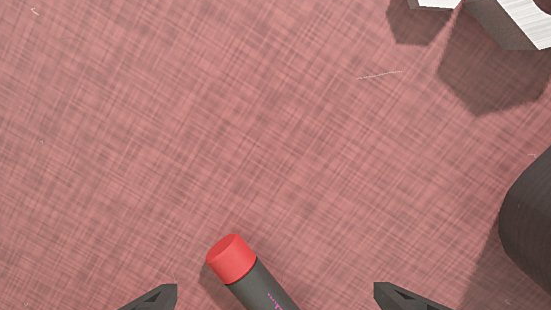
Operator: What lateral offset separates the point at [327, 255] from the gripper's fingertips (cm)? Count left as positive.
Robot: -2.5
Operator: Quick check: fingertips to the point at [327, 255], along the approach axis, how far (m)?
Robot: 0.040
